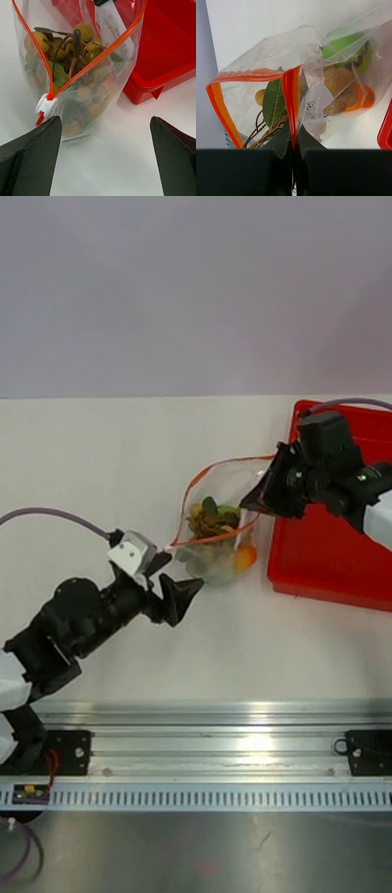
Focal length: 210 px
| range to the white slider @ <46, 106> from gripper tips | 1.8 inches |
